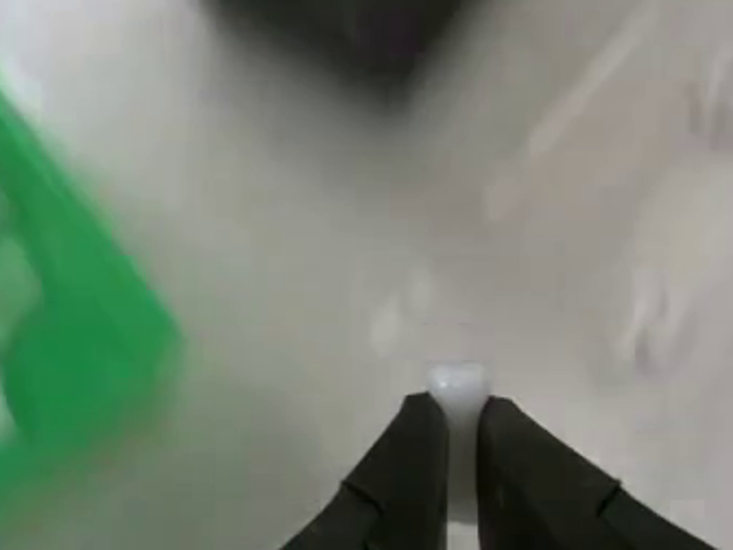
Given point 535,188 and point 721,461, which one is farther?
point 535,188

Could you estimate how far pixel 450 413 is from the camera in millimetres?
99

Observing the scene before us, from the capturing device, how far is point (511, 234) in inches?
9.82

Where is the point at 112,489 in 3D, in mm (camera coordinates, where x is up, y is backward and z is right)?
(-65, -215, -77)

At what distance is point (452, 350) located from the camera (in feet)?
0.767

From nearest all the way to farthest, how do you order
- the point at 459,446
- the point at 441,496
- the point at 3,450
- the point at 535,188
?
the point at 441,496, the point at 459,446, the point at 3,450, the point at 535,188

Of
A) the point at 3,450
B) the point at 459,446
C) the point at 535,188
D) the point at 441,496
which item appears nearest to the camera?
the point at 441,496

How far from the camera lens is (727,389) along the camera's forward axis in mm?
232

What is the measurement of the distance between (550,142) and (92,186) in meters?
0.165

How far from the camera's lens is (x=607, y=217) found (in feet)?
0.831

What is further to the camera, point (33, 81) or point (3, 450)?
point (33, 81)

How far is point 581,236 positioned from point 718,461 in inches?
3.47

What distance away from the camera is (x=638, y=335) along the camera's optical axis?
0.780ft

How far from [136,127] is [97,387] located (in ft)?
0.311

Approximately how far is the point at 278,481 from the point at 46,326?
0.090 meters

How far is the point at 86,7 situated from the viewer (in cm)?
27.8

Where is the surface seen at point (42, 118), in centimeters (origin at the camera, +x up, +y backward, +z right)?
(5.6, -26.0, -11.6)

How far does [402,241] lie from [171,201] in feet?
0.267

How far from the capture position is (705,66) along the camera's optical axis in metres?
0.278

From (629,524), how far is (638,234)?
0.669 feet

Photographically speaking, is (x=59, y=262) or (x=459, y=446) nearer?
(x=459, y=446)

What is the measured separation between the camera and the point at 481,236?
249 millimetres

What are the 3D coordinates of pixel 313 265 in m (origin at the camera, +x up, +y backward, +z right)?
(0.003, -0.243, -0.018)
